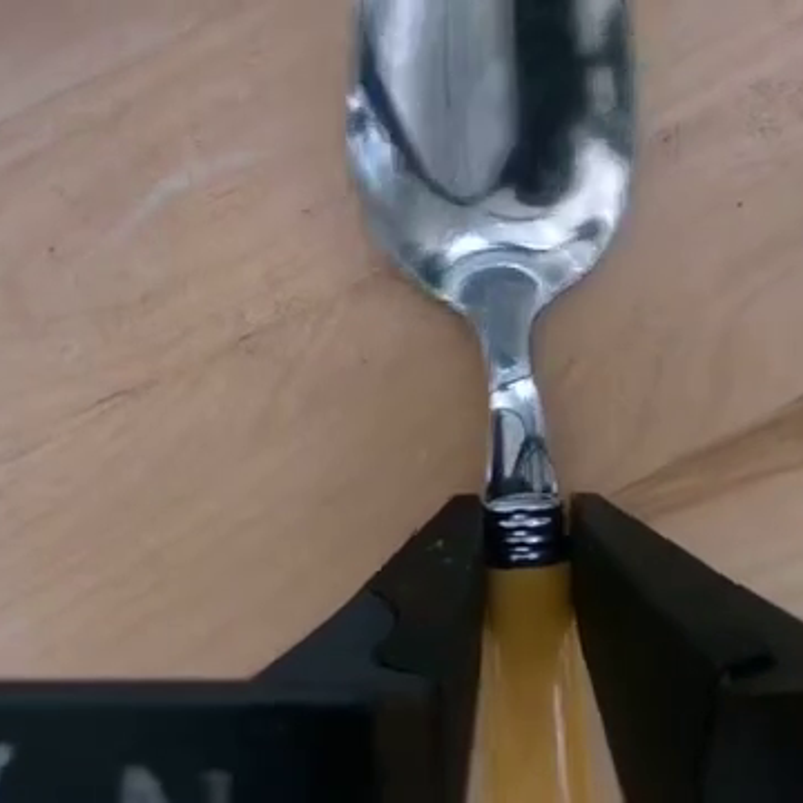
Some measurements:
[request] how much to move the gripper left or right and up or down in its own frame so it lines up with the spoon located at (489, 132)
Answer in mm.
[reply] 6 left / 57 up
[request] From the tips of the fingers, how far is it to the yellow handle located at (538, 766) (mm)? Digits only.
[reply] 34
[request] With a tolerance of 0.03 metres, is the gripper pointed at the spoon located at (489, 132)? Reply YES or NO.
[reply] NO
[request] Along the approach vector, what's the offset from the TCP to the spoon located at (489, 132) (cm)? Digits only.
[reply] 1.3
